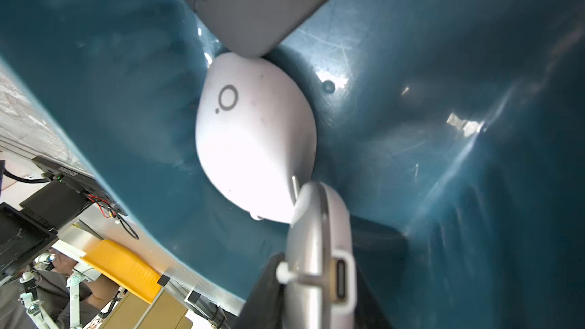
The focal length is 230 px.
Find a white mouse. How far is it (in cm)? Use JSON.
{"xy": [255, 127], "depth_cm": 9.8}
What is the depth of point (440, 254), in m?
0.11
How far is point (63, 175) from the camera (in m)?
0.38
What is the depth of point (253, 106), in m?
0.10
